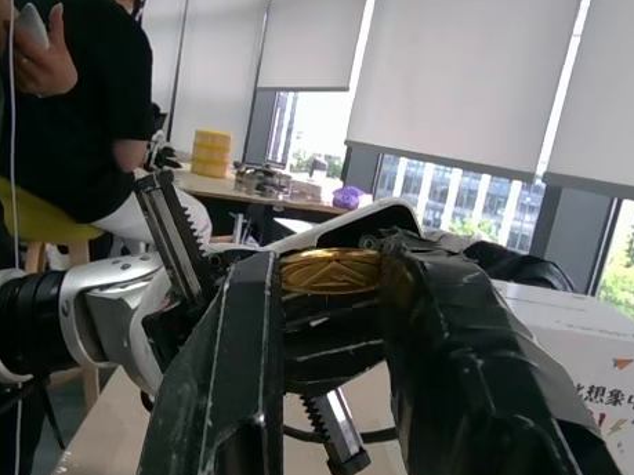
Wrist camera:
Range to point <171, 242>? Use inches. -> I'd say 6.5 in.
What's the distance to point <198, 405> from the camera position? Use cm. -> Close to 6.1 cm.
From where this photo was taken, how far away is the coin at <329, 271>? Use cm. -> Close to 9.7 cm.
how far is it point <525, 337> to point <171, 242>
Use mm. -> Just about 118 mm.
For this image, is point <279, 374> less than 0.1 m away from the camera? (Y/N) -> Y
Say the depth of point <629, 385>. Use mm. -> About 358 mm.
